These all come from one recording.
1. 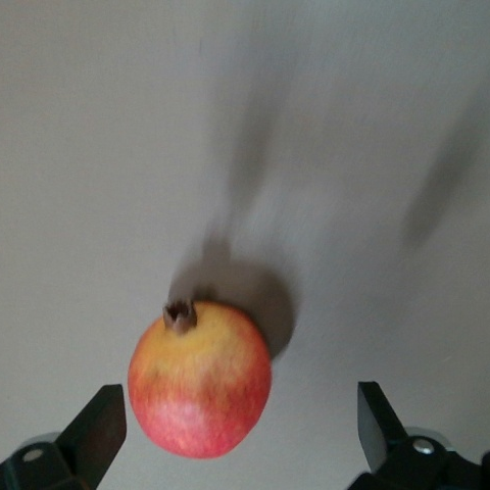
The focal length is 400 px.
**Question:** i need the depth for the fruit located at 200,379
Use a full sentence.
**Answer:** The fruit located at 200,379 sits 17.7 centimetres from the camera.

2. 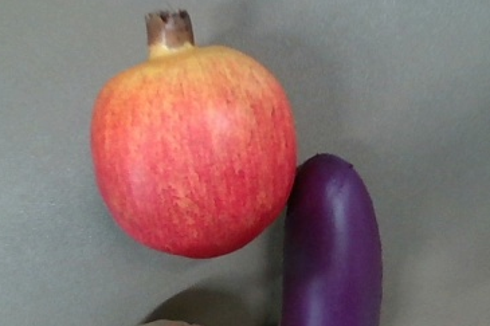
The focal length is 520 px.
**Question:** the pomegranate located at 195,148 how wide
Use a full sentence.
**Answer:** The real-world width of the pomegranate located at 195,148 is close to 7.1 centimetres.

